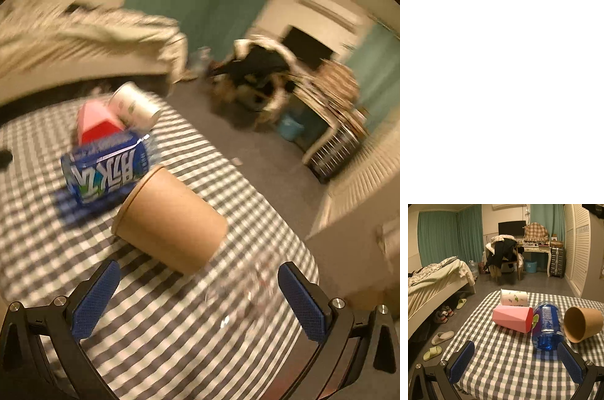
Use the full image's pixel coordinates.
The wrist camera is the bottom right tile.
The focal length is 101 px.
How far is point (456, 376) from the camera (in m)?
0.061
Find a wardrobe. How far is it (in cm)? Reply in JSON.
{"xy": [577, 249], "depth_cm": 125.9}
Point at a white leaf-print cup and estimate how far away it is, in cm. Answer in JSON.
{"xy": [513, 300], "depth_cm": 29.9}
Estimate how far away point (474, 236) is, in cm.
230.7
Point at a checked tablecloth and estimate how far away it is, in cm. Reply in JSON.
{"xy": [503, 365], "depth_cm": 18.5}
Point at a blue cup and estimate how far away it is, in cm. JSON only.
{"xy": [546, 325], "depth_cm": 18.7}
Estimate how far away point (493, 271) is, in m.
1.879
